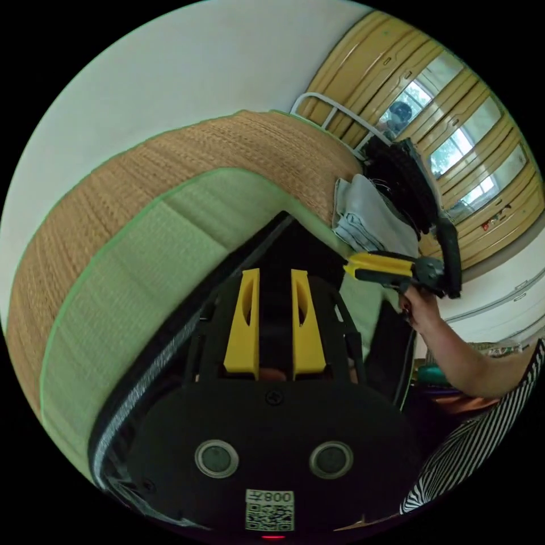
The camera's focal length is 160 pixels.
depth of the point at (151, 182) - 24.0 centimetres
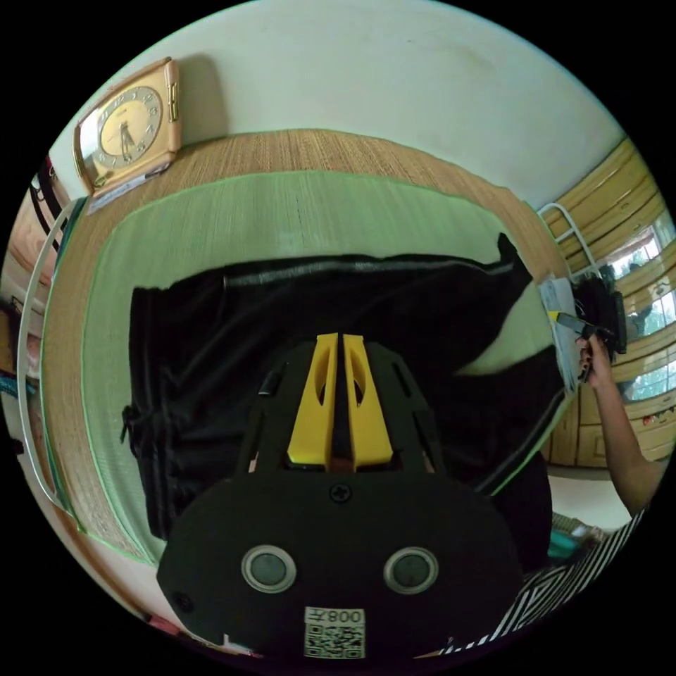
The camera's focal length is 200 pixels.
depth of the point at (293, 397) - 8.1 centimetres
